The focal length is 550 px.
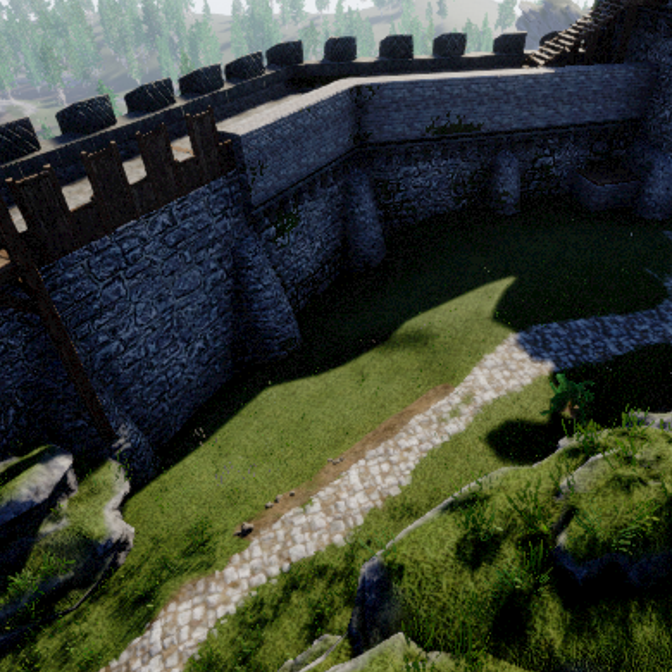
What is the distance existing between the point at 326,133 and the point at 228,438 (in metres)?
13.5

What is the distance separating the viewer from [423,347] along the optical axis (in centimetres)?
2230

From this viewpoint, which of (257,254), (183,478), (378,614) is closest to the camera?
(378,614)

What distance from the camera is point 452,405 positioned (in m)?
18.2

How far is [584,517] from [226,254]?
17010mm

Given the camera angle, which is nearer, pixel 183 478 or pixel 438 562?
pixel 438 562

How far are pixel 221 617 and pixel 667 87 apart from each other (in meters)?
31.9

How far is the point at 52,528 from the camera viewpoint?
15.1 meters

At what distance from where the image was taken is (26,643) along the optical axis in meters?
13.8

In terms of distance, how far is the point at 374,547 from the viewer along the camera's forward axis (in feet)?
45.9

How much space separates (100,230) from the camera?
56.0 feet

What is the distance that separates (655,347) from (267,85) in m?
20.7

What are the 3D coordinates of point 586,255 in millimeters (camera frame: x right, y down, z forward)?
(12316, -3894, 25851)

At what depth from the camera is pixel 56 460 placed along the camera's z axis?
15.7 metres

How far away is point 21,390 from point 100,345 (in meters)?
2.56

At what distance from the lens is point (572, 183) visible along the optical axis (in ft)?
103

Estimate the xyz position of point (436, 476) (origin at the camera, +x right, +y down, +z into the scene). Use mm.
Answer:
(3017, 4154, 15668)

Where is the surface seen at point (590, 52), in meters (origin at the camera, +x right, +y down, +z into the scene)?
(13.23, -14.54, 28.17)

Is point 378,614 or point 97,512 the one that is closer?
point 378,614

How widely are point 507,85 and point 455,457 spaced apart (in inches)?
783

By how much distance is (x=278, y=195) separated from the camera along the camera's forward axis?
23.1 meters

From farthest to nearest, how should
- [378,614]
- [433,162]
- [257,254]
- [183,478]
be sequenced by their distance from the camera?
[433,162], [257,254], [183,478], [378,614]

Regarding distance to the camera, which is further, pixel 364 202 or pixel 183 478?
pixel 364 202
